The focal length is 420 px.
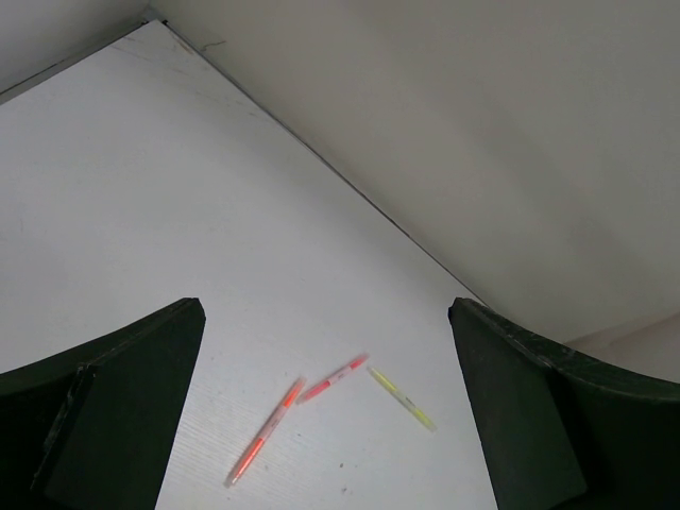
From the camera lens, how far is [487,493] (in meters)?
0.670

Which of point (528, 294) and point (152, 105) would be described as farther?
point (528, 294)

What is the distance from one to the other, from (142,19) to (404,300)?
64.8 centimetres

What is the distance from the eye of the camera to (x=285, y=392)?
19.87 inches

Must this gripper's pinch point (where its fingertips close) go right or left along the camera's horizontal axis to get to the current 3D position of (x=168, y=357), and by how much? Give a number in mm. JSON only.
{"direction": "left", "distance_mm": 45}

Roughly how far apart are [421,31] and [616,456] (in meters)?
0.679

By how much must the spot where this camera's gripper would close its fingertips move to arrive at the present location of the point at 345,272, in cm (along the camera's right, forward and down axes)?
(1.1, 53.7, 0.3)

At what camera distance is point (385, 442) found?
0.575 metres

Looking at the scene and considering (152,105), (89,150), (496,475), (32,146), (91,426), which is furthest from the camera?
(152,105)

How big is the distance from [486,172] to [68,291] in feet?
2.210

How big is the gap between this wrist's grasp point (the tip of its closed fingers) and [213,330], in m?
0.364

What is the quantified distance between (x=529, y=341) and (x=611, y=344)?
1138 millimetres

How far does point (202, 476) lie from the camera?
399 mm

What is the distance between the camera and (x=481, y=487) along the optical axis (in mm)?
676

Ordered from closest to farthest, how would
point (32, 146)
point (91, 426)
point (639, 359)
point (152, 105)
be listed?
1. point (91, 426)
2. point (32, 146)
3. point (152, 105)
4. point (639, 359)

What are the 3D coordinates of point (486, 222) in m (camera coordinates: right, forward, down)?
(0.292, 0.846, -0.078)

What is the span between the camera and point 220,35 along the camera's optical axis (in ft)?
2.278

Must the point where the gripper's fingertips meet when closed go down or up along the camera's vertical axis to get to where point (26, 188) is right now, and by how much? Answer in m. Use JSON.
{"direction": "up", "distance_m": 0.088}

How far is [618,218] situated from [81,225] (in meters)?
0.863

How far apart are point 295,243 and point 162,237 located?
0.206 meters

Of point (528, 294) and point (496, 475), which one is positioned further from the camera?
point (528, 294)

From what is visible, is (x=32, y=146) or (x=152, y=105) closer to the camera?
(x=32, y=146)

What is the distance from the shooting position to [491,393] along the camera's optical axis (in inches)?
4.52

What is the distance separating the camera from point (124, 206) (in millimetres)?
474

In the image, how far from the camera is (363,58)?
2.199 feet

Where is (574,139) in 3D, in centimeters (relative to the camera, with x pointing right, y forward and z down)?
(38.6, 68.7, -20.2)

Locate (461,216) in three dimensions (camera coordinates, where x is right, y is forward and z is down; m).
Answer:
(0.242, 0.848, -0.091)
